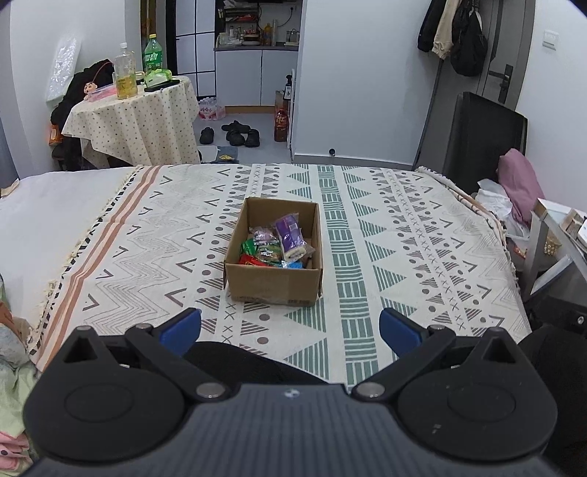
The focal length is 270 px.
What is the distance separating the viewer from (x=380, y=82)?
57.36 inches

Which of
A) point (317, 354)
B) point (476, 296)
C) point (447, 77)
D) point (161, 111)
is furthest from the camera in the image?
point (447, 77)

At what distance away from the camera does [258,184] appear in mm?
792

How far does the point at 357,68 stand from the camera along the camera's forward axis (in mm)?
1404

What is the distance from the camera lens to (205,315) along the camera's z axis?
1.485ft

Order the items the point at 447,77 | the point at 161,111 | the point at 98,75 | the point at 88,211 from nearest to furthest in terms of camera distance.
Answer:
the point at 88,211 → the point at 161,111 → the point at 98,75 → the point at 447,77

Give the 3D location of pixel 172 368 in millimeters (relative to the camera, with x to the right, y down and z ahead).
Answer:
(-33, 35, 66)

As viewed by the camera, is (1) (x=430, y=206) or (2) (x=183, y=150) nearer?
(1) (x=430, y=206)

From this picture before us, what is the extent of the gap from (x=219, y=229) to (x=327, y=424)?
605 mm

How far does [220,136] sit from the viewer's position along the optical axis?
2.161 metres

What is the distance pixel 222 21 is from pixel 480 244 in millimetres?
3264

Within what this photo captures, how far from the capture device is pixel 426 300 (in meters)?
0.492

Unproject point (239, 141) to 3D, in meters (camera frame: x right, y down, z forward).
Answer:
(-0.401, -0.809, 2.010)

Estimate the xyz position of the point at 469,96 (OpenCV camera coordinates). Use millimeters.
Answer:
(620, -515, 694)

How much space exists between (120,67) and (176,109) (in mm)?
309

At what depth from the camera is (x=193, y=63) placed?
2.613 metres

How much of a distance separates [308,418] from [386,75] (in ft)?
6.109

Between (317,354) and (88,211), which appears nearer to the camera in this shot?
(317,354)

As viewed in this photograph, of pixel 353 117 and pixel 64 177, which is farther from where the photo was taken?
pixel 353 117

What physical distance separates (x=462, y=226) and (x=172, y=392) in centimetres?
79.9

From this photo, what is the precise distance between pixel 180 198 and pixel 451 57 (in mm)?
1513

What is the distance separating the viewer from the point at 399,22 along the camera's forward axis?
1.149m

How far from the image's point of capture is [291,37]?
2.410m
